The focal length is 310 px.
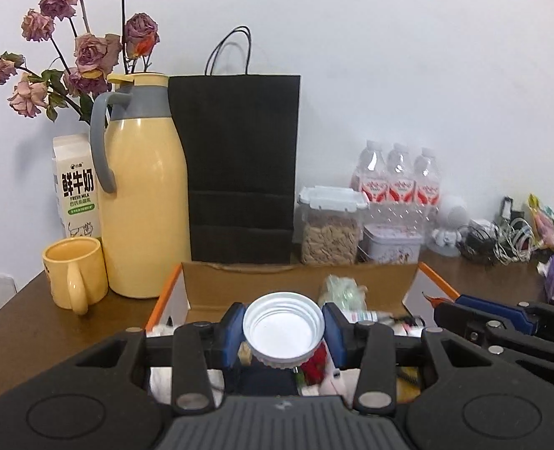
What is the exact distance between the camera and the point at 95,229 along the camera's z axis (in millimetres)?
491

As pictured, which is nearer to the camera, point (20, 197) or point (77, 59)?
point (77, 59)

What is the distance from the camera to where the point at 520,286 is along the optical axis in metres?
0.474

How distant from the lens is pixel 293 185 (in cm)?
52.2

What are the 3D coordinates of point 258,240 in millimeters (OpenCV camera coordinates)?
(-33, 28, 551)

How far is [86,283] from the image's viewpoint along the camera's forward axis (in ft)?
1.208

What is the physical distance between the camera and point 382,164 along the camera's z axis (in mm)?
614

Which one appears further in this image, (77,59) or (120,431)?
(77,59)

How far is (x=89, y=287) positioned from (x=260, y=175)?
0.324 metres

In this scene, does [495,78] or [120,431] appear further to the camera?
[495,78]

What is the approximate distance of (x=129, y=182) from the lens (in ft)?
1.209

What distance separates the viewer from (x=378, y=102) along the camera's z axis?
1.947 feet

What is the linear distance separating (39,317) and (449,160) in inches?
33.32

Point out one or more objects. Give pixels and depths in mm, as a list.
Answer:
- white screw cap (283, 332): 131 mm
- yellow thermos jug (143, 192): 381 mm
- open cardboard box (245, 284): 393 mm

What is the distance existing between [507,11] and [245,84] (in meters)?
0.746

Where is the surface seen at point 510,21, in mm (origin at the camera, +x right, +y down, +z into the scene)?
(614, -550, 515)

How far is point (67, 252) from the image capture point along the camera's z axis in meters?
0.404

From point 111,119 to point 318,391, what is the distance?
0.414 m
